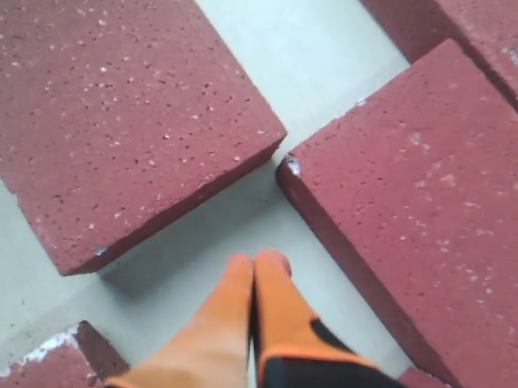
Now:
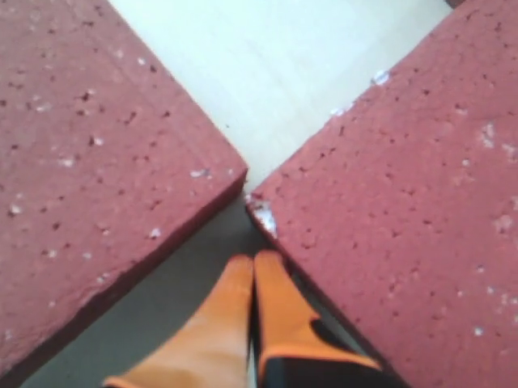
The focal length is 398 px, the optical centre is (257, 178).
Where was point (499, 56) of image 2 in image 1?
[425, 97]
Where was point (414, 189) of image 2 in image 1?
[374, 161]
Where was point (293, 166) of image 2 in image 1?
[311, 141]
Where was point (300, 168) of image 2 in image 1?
[315, 143]
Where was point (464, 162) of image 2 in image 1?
[402, 150]
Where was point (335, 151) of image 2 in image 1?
[334, 136]
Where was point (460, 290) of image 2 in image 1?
[395, 215]
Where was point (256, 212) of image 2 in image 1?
[288, 164]
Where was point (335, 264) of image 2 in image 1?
[329, 194]
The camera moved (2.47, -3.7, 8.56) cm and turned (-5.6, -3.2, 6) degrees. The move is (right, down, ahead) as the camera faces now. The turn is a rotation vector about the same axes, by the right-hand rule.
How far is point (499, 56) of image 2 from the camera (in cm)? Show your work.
In image 1: (425, 97)
Lens distortion: small
Corrected for the turn = (425, 97) rotated by (5.6, 3.2, -6) degrees = (445, 33)
Parallax in x = 445 − 499 = -54 px
Pixels from centre = 445 − 257 = 188 px
Depth = (focal length × move right − pixels from centre × move ahead) ÷ parallax = (398 × 2.47 − 188 × 8.56) ÷ (-54) = (983.06 − 1609.28) ÷ (-54) = -626.22 ÷ (-54) = 11.6 cm
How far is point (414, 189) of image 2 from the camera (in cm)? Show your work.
In image 1: (374, 161)
Lens distortion: small
Corrected for the turn = (374, 161) rotated by (5.6, 3.2, -6) degrees = (395, 107)
Parallax in y = 107 − 189 = -82 px
Pixels from centre = 107 − 178 = -71 px
Depth = (focal length × move down − pixels from centre × move ahead) ÷ parallax = (398 × (-3.7) − (-71) × 8.56) ÷ (-82) = (-1472.6 − (-607.76)) ÷ (-82) = -864.84 ÷ (-82) = 10.5 cm
